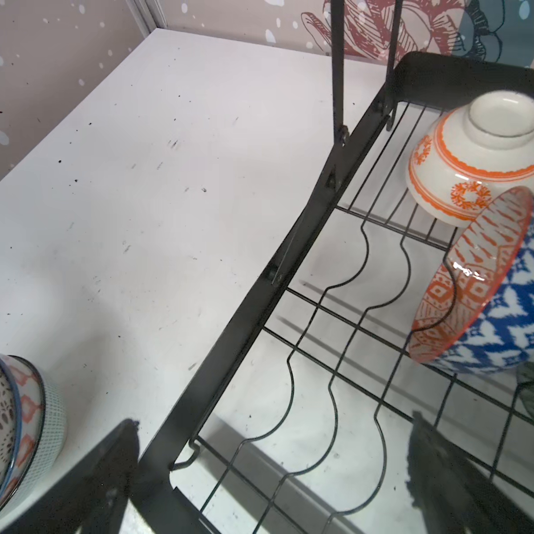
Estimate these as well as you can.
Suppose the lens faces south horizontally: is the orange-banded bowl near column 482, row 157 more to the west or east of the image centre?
west
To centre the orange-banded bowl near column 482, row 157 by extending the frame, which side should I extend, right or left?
right
